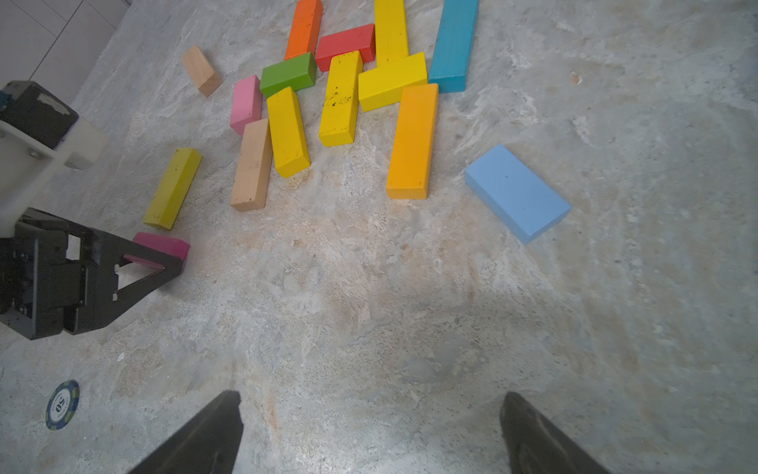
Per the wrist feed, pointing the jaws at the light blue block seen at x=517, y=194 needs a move up.
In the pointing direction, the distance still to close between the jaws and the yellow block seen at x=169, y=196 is 217 mm.
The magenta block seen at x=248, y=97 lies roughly 321 mm from the fingertips.
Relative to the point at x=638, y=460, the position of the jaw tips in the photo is higher.
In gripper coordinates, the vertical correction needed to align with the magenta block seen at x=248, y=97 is 98 mm up.
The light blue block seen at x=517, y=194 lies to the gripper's right.
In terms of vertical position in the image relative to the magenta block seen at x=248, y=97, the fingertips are further down.
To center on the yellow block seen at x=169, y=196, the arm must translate left.
